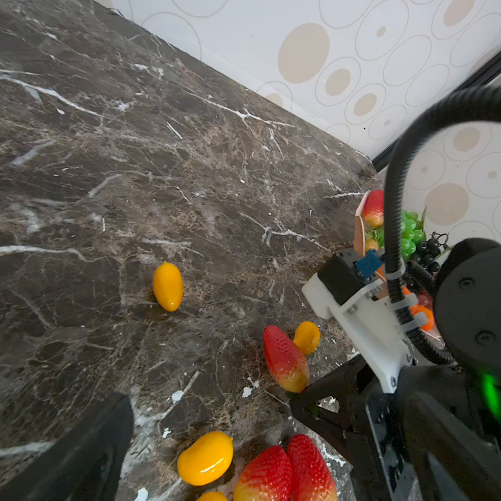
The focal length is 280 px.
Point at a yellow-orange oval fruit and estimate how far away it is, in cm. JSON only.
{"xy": [203, 463], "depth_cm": 18.8}
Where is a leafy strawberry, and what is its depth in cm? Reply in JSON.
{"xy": [264, 481], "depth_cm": 19.6}
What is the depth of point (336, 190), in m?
0.58
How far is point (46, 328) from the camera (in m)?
0.18
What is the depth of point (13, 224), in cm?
20.0
